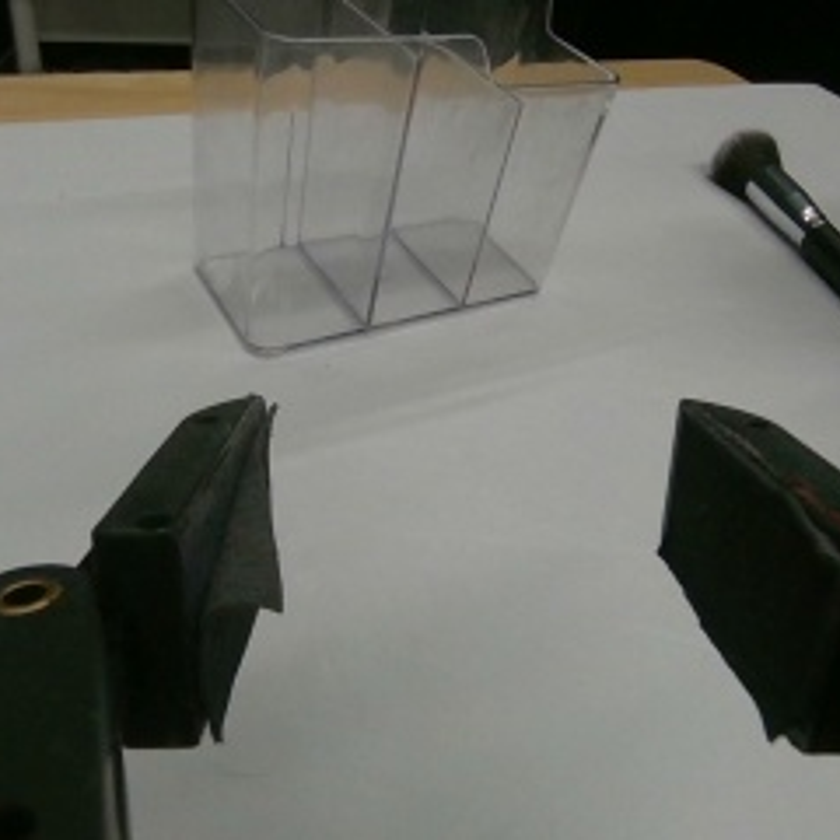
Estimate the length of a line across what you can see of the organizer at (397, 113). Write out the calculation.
Physical size: about 13.0 cm
Edge pixels: (197, 176), (579, 176)
Size in pixels = 579 - 197 = 382 px
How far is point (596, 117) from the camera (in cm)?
25.1
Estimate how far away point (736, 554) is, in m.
0.083
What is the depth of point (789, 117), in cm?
52.1
